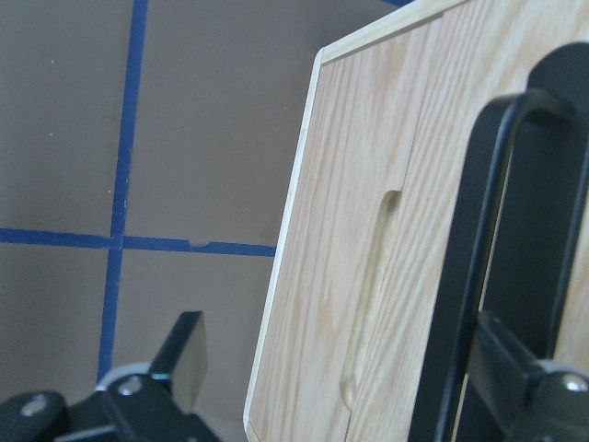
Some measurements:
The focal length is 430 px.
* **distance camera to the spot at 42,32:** 29.0 cm
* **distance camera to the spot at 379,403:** 21.4 cm
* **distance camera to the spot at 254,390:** 37.1 cm
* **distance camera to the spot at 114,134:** 31.6 cm
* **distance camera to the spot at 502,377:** 11.5 cm
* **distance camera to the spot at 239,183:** 35.8 cm
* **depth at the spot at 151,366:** 11.2 cm
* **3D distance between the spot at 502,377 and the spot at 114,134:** 29.7 cm
